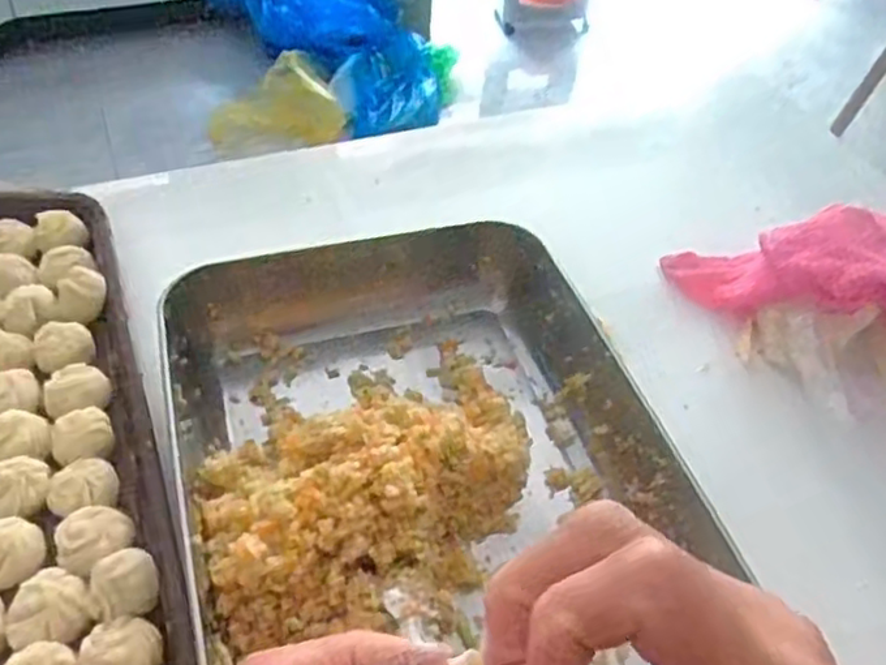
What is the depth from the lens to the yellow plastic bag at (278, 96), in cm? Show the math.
Edges: (209, 119), (347, 119)
Actual span parallel to the image plane ≈ 32.4 cm
Span in the image = 347 - 209 = 138 px
Focal length ≈ 780 px
Depth = focal length * actual span / span in the image = 780 * 32.4 / 138 = 183.1 cm
